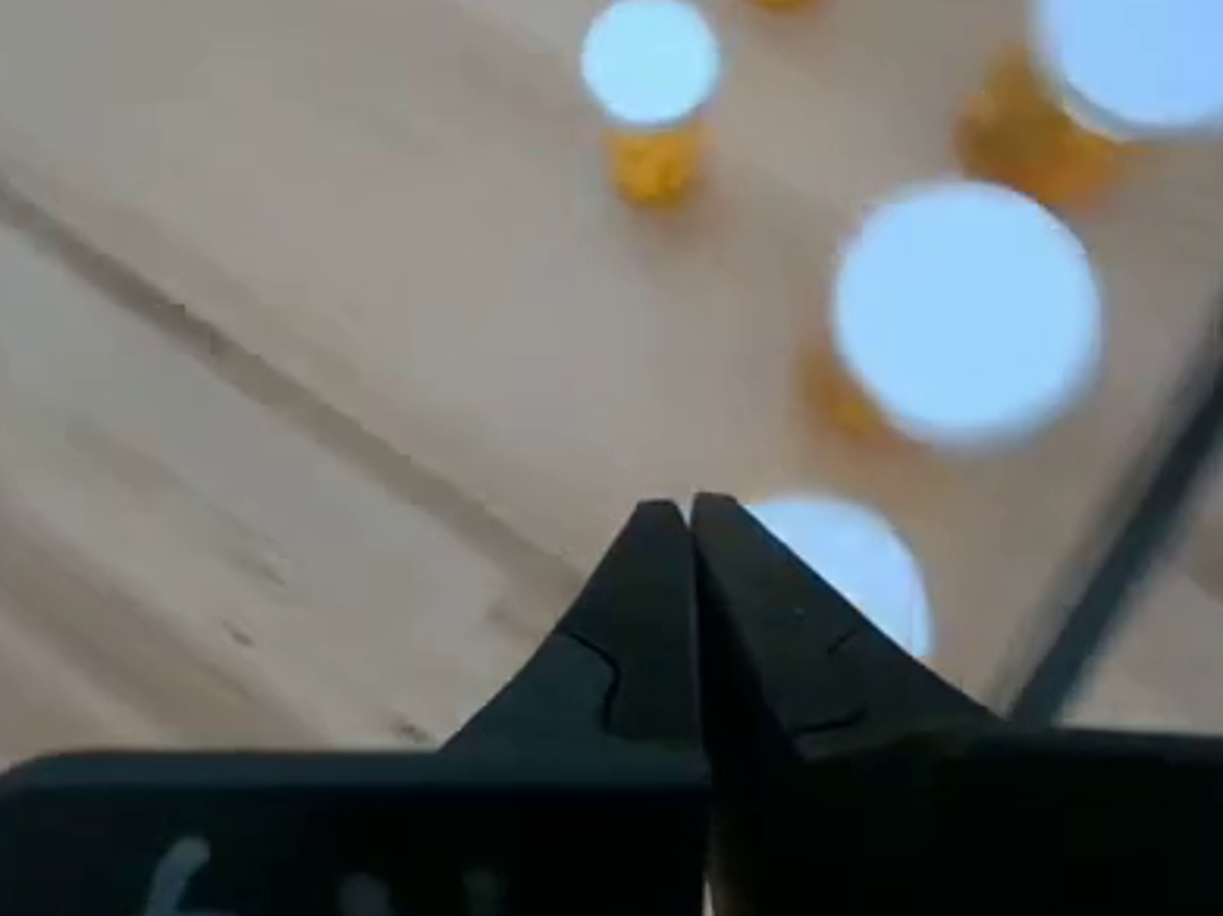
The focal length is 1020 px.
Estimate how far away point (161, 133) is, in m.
0.269
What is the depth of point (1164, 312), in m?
0.238
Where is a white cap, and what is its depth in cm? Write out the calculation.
Pixel: (970, 324)
Edges: (882, 204), (1052, 417)
Size in pixels = sqrt((1052 - 882)**2 + (417 - 204)**2) = 273 px
True size ~ 4.7 cm
Distance from the camera = focal length * true size / size in pixels = 1020 * 4.7 / 273 = 17.6 cm
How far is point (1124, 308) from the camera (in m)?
0.239
